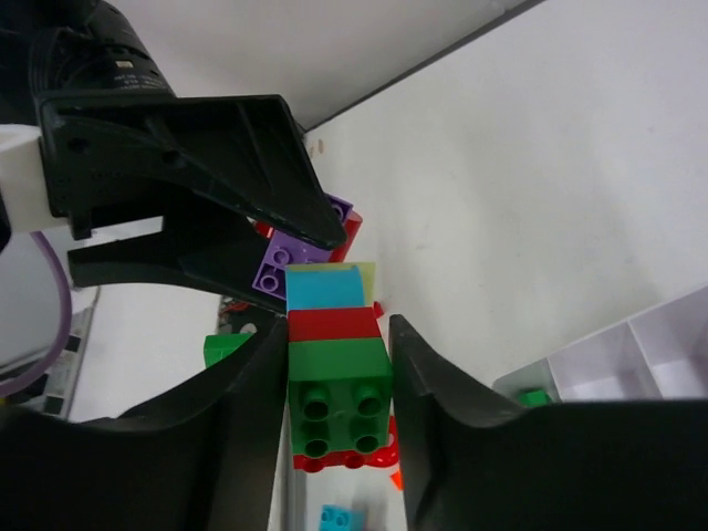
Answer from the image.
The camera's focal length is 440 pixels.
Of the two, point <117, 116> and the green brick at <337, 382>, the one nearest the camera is the green brick at <337, 382>.
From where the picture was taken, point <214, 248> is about 0.247 m away.
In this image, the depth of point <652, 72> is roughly 0.418 m.
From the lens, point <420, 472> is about 0.075 m away.
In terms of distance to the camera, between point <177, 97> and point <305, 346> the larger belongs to point <177, 97>.
